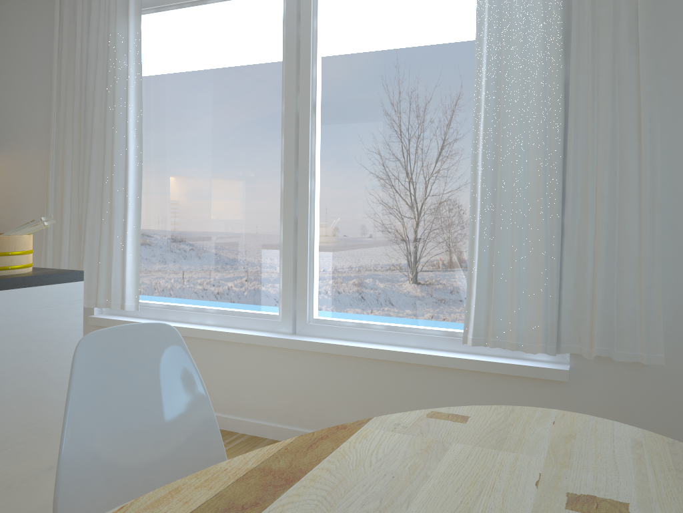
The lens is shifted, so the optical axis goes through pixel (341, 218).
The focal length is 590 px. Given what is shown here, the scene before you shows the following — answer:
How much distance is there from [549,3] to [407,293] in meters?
1.44

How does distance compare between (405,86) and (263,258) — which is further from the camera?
(263,258)

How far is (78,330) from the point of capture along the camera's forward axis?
7.34ft

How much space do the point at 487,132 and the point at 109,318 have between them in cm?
243

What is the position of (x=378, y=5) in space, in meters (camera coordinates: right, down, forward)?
(0.19, -1.07, 2.96)

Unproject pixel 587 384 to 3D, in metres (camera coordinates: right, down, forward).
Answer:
(1.03, 0.69, 2.48)

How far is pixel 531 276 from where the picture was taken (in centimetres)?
246

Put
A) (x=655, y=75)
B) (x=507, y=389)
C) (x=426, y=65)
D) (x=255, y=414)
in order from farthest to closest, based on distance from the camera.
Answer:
(x=255, y=414)
(x=426, y=65)
(x=507, y=389)
(x=655, y=75)

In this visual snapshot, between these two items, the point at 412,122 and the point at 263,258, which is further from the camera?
the point at 263,258

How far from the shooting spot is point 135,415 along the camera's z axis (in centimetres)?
141

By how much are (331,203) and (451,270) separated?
0.71 metres

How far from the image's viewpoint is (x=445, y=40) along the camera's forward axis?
9.25ft

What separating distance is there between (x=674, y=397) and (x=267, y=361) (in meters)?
1.88

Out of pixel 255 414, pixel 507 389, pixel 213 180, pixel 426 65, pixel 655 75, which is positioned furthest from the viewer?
pixel 213 180

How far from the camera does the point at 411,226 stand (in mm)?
2887

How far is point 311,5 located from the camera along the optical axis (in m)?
3.08

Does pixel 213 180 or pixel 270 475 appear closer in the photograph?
pixel 270 475

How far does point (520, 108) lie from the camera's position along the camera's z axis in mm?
2496

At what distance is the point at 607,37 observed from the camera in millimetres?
2383

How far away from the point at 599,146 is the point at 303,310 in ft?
5.32

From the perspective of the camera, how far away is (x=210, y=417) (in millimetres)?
1510

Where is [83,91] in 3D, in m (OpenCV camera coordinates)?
(-1.55, -0.77, 3.56)

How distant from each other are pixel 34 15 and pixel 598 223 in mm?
3629
